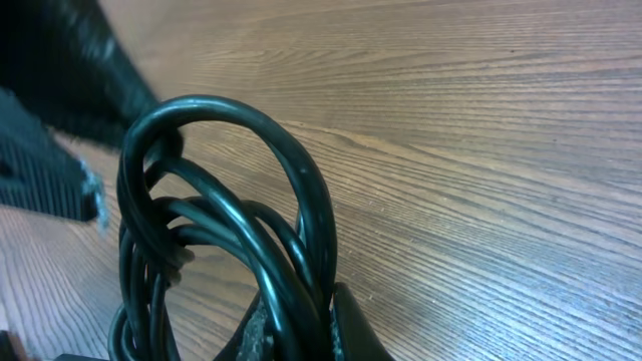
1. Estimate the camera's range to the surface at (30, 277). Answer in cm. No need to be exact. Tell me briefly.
The distance between the lens and the surface at (30, 277) is 44 centimeters.
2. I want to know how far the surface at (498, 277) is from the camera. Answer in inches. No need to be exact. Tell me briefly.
The distance from the camera to the surface at (498, 277) is 8 inches.
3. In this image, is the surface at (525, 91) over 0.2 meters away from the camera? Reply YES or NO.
YES
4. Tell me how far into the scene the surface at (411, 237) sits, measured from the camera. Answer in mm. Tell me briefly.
The surface at (411, 237) appears at a camera distance of 242 millimeters.
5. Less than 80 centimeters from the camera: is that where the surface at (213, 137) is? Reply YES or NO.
YES
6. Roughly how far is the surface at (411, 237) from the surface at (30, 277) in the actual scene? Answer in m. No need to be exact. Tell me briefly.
The real-world distance between the surface at (411, 237) and the surface at (30, 277) is approximately 0.51 meters.
